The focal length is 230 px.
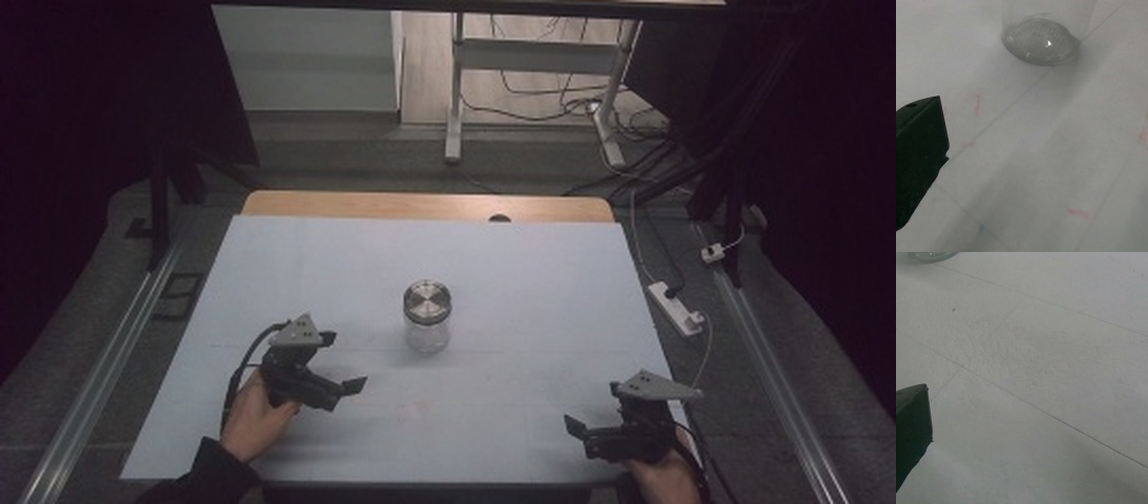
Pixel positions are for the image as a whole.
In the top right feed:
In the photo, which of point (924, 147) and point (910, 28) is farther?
point (910, 28)

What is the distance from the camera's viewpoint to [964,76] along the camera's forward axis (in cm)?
18.8

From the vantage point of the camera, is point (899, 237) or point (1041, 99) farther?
point (1041, 99)

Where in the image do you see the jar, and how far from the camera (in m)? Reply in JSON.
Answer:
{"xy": [1042, 40], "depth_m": 0.200}

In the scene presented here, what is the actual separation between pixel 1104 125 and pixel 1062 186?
0.060 metres

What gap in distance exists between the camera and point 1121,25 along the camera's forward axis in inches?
9.43

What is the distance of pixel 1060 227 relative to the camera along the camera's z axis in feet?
0.434

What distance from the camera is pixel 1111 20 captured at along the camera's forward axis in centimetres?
24.3

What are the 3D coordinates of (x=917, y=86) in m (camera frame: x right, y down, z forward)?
(-0.077, -0.030, 0.179)

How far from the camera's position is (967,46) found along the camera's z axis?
0.675 ft

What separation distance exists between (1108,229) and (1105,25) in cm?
20.4

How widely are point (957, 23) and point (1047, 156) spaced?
15.6 cm

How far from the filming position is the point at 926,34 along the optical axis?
211 mm

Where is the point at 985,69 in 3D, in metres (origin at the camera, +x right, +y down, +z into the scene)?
(-0.029, -0.047, 0.193)

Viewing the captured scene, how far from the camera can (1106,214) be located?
137 millimetres

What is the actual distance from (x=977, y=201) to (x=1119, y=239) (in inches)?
3.44

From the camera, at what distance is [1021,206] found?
13.8cm

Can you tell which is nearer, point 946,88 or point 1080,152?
point 1080,152
